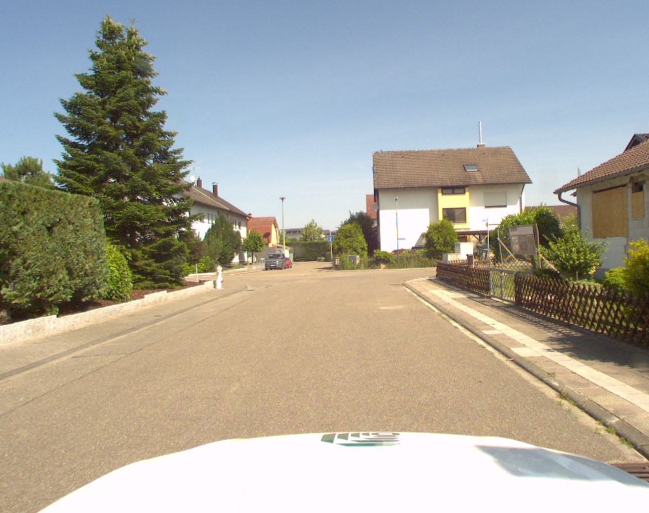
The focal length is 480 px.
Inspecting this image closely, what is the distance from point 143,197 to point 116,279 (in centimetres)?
545

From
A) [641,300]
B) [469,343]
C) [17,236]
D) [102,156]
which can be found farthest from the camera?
[102,156]

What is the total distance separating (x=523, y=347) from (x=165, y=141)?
16.5 meters

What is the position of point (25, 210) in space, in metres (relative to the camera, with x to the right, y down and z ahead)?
(-5.86, -0.91, 9.94)

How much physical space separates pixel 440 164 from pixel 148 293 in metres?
34.6

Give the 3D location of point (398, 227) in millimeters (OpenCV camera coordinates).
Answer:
(6685, -2607, 42663)

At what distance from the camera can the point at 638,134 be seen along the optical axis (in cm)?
4148

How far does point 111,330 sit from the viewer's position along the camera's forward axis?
10215mm

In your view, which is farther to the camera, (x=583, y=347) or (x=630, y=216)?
(x=630, y=216)

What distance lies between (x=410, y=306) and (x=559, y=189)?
927 centimetres

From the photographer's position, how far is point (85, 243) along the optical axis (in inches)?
462

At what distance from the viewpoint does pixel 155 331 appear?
987 cm

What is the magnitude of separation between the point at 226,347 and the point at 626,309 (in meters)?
5.86

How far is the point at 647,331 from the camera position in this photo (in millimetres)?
6176

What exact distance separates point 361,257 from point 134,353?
30525 millimetres

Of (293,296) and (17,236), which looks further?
(293,296)

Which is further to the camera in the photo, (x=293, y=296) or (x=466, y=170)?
(x=466, y=170)

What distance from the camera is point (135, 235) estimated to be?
19011 millimetres

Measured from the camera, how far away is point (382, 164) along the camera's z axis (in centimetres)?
4519

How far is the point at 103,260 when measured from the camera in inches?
496

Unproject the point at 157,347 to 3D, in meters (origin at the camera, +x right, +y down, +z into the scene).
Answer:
(-2.65, 1.43, 8.00)

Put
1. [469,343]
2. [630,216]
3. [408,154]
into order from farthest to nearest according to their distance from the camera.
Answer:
[408,154] > [630,216] > [469,343]

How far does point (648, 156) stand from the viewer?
526 inches
